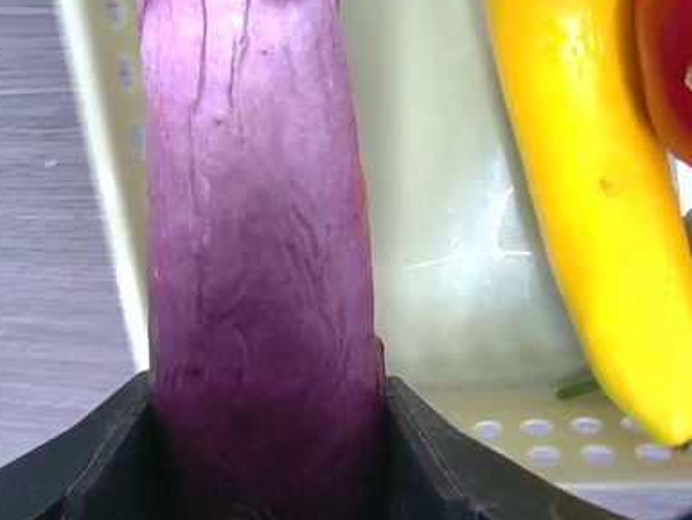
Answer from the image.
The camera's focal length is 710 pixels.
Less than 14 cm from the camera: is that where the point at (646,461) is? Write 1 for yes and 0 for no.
0
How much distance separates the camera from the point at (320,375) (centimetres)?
11 cm
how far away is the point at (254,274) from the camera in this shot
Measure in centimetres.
11 cm
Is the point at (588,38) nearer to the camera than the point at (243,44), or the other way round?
the point at (243,44)
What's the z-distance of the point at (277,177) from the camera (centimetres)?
11 cm
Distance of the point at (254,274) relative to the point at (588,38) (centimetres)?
12 cm
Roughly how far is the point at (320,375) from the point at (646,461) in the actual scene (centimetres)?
13 cm
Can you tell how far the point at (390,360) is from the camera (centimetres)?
25 cm
